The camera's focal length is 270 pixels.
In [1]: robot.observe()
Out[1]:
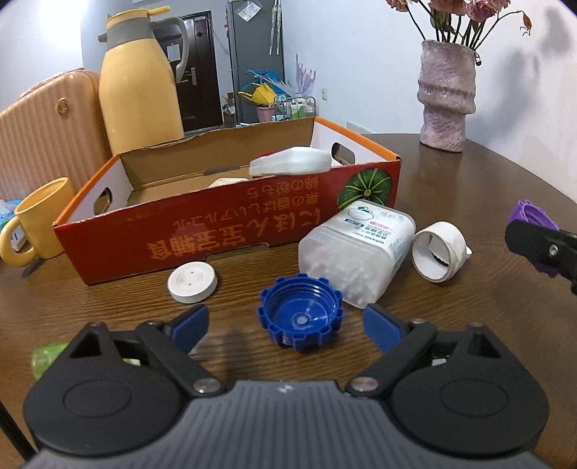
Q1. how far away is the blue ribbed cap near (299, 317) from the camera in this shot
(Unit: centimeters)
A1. 17.3

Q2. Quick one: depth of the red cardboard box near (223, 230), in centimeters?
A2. 21.9

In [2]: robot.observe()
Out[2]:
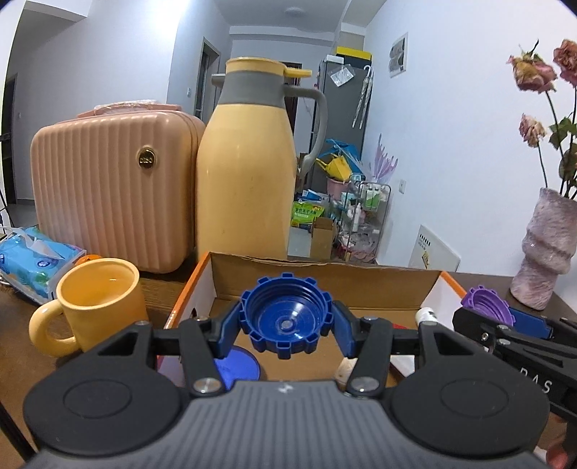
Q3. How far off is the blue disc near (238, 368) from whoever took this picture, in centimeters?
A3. 23.0

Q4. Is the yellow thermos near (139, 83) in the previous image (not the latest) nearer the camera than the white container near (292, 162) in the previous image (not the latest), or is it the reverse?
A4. white container

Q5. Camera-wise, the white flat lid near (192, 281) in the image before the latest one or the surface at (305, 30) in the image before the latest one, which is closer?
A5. white flat lid near (192, 281) in the image before the latest one

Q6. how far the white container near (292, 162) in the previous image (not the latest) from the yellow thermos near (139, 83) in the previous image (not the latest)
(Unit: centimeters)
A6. 34.5

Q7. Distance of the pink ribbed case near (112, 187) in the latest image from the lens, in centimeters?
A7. 30.2

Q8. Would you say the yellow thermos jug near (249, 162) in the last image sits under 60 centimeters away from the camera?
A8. yes

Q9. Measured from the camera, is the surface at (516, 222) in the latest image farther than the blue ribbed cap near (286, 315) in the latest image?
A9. yes

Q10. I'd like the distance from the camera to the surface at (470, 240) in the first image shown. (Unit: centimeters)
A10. 23.7

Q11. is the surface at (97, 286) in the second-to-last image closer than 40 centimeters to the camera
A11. yes

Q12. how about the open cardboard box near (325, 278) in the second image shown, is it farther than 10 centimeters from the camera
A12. yes

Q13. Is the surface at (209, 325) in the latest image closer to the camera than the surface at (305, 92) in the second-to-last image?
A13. yes

